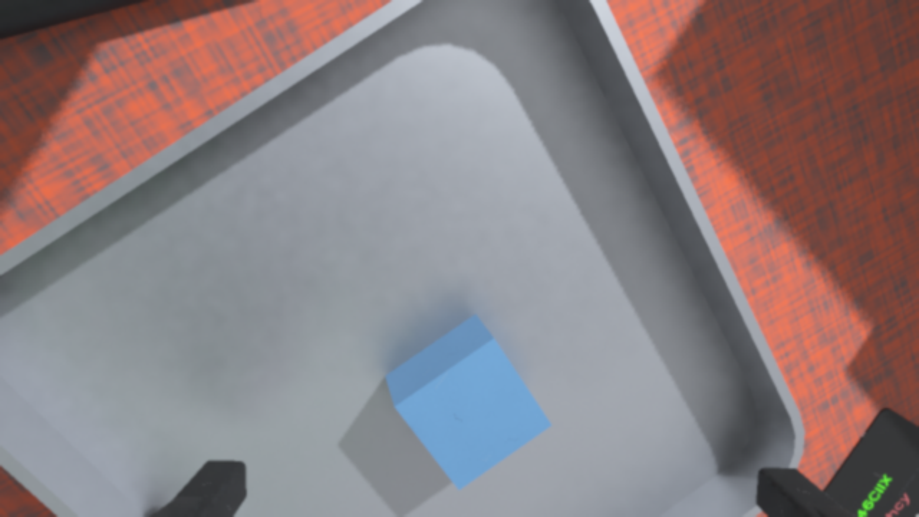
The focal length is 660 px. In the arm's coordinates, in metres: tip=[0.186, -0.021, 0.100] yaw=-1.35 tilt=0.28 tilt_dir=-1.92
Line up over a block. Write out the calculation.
Block: at (465, 402)
Spot straight below the gripper: (477, 435)
Gap right in the image: about -0.003 m
Gap up in the image: about 0.009 m
Image right, in the arm's axes = (cos(yaw), sin(yaw)) = (cos(-1.35), sin(-1.35)) = (0.219, -0.976)
Image up, in the arm's axes = (-sin(yaw), cos(yaw)) = (0.976, 0.219)
Move = gap right * image right + gap up * image up = -0.003 * (0.219, -0.976) + 0.009 * (0.976, 0.219) = (0.008, 0.005) m
Target = tip + move = (0.186, -0.021) + (0.008, 0.005) = (0.194, -0.016) m
Length of the move = sqrt(0.008^2 + 0.005^2) = 0.009 m
Already lined up (within 0.02 m)? 0.009 < 0.02, so yes
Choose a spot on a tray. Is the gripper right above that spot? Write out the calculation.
Tray: at (381, 262)
Spot straight below the gripper: (477, 435)
Gap right in the image: about -0.021 m
Gap up in the image: about 0.040 m
Image right, in the arm's axes = (cos(yaw), sin(yaw)) = (cos(-1.35), sin(-1.35)) = (0.219, -0.976)
Image up, in the arm's axes = (-sin(yaw), cos(yaw)) = (0.976, 0.219)
Move = gap right * image right + gap up * image up = -0.021 * (0.219, -0.976) + 0.040 * (0.976, 0.219) = (0.034, 0.029) m
Target = tip + move = (0.186, -0.021) + (0.034, 0.029) = (0.220, 0.008) m
Length of the move = sqrt(0.034^2 + 0.029^2) = 0.045 m
Lined up (within 0.02 m)? 0.045 >= 0.02, so no
